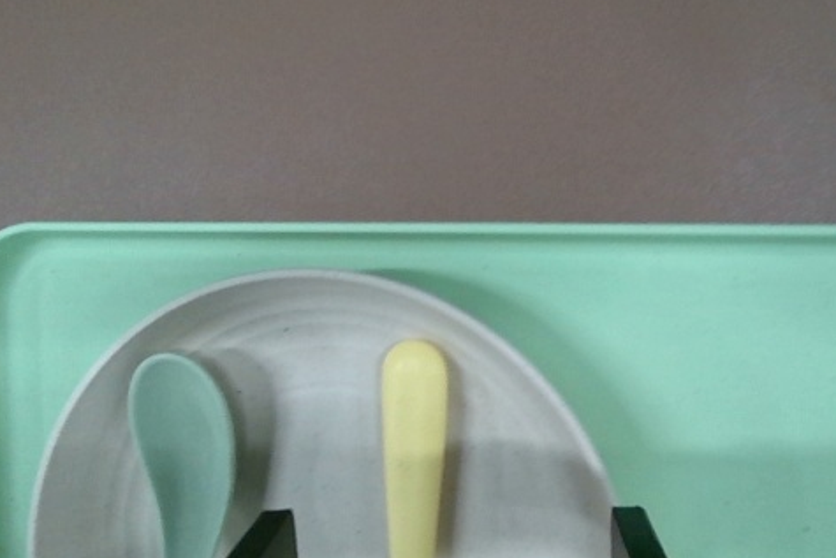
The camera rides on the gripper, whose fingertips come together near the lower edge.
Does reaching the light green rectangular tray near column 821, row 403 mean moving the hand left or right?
right
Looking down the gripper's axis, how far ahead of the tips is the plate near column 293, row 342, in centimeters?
7.5 cm
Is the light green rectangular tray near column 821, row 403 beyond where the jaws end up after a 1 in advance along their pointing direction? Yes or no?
yes
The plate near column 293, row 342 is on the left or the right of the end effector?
left
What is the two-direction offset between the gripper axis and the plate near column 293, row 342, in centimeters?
left 5.9 cm / up 3.1 cm
